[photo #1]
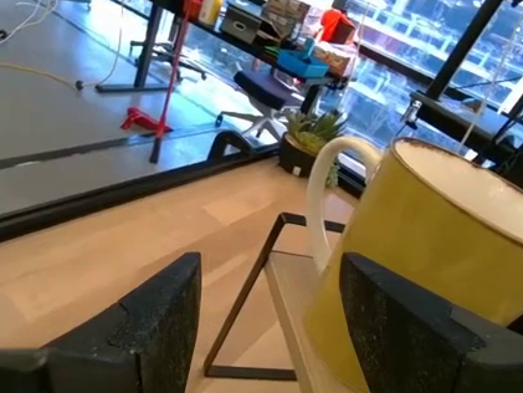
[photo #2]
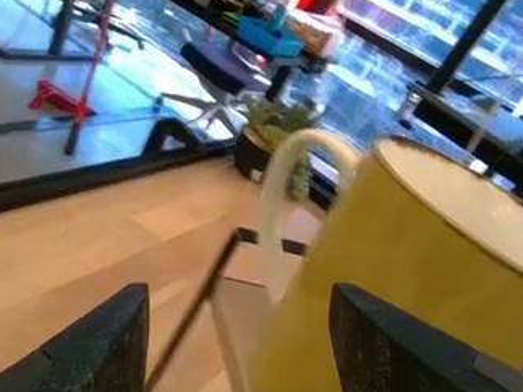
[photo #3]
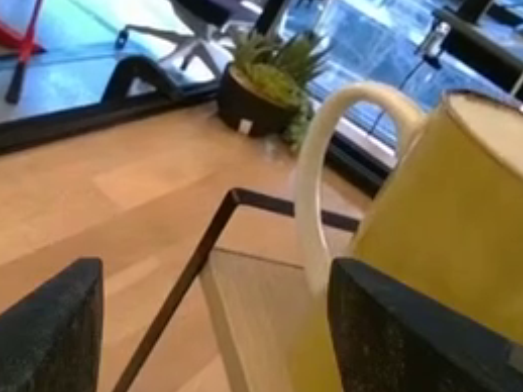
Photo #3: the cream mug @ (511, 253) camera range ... 0.17m
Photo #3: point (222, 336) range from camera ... 0.26m
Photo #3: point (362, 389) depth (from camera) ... 0.10m
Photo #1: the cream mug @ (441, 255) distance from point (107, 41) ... 4.04m
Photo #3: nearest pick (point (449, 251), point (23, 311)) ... point (23, 311)
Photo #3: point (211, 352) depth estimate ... 0.46m
